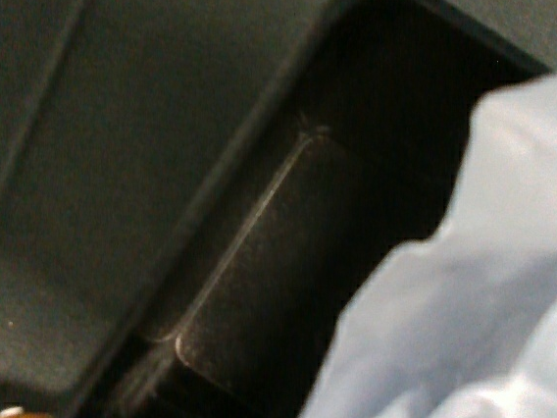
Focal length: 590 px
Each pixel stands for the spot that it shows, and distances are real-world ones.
The point at <280, 287> and the point at <242, 328> are 2 centimetres apart.
The estimated distance from the point at <217, 162> to the point at <91, 66> is 5 centimetres.
From the viewpoint of this photo, the point at <280, 287> is 20 centimetres away.
Looking through the camera, the point at <292, 362> is about 20 centimetres away.
